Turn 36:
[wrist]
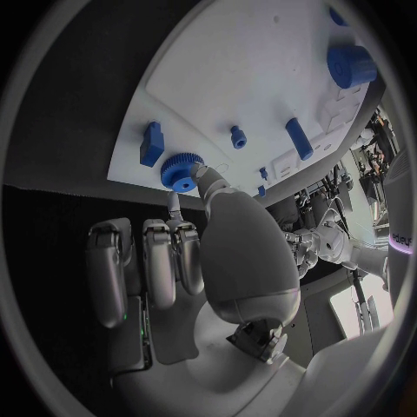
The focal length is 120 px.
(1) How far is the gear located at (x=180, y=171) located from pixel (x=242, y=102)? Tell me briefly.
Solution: That's roughly 8.6 cm.
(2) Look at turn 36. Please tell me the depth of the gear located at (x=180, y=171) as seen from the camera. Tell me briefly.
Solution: 12.9 cm, roughly.
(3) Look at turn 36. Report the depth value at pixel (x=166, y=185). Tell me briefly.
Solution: Pixel (x=166, y=185) sits about 14.5 cm away.
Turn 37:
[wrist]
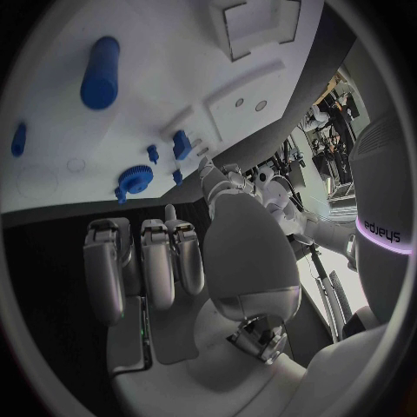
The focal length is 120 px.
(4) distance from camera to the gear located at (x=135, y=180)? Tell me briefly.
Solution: It's 16.1 cm away.
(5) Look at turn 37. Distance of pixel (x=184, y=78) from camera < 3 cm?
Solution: No
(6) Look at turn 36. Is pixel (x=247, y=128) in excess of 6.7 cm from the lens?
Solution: Yes
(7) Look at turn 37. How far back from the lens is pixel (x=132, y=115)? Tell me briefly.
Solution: About 8.2 cm from the camera.
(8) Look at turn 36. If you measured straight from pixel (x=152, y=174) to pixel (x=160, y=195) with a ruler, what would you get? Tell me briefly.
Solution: 6.7 cm or so.
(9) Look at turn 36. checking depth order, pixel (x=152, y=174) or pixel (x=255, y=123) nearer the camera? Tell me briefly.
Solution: Pixel (x=255, y=123) is closer to the camera.
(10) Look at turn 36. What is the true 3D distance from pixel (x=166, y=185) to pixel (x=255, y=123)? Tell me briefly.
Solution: That's roughly 11.8 cm.
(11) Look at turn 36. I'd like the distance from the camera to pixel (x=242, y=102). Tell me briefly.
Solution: Close to 7.3 cm.
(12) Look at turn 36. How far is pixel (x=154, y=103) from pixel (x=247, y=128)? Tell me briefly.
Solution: It's about 8.5 cm.
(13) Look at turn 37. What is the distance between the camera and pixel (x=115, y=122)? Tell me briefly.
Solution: It's 7.2 cm away.
